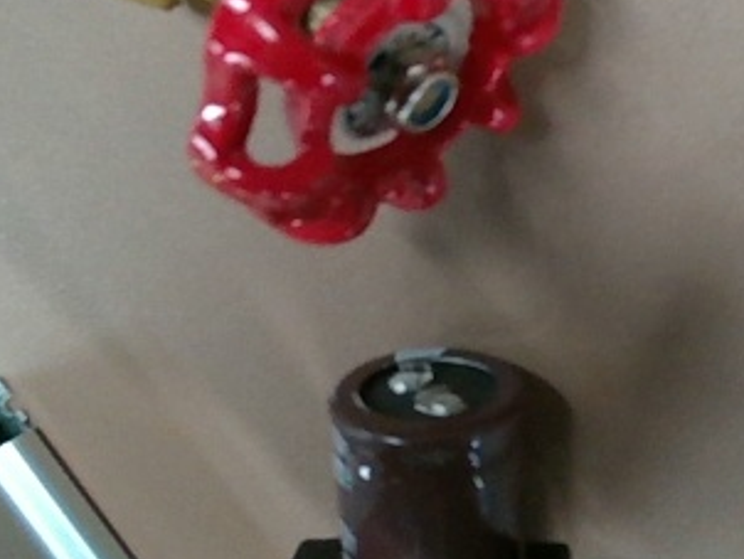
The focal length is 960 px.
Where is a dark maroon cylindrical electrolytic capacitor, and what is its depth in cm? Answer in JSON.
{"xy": [424, 417], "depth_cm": 13.8}
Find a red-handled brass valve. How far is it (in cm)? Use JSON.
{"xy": [388, 38], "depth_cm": 10.2}
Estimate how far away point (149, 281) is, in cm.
17.8
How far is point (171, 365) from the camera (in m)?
0.18
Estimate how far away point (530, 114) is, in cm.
14.0
